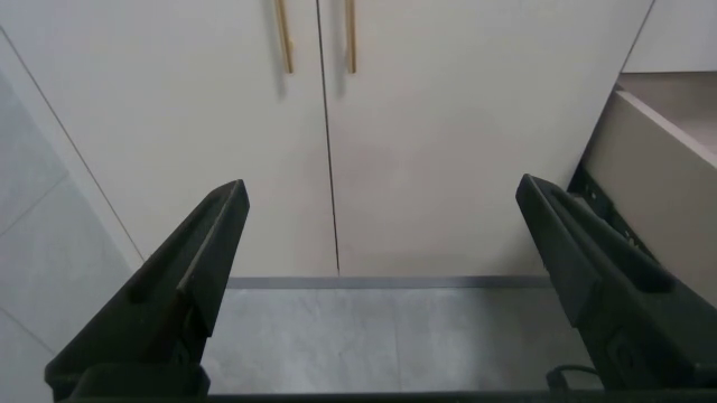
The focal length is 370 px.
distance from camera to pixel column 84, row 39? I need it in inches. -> It's roughly 16.8 in from the lens.
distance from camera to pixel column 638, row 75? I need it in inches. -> It's roughly 19.7 in from the lens.
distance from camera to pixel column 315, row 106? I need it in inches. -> It's roughly 19.3 in from the lens.
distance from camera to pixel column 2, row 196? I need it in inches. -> It's roughly 18.0 in from the lens.
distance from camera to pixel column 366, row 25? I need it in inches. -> It's roughly 16.8 in from the lens.
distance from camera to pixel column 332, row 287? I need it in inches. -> It's roughly 31.9 in from the lens.
